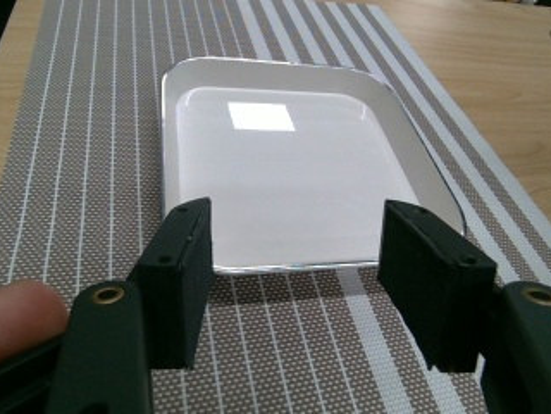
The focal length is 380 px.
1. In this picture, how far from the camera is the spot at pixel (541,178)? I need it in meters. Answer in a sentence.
From the viewpoint of this photo, the spot at pixel (541,178) is 0.259 m away.
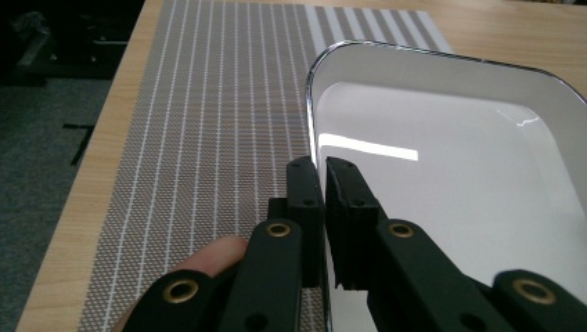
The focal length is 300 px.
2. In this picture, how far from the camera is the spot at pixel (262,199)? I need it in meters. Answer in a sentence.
From the viewpoint of this photo, the spot at pixel (262,199) is 0.193 m away.
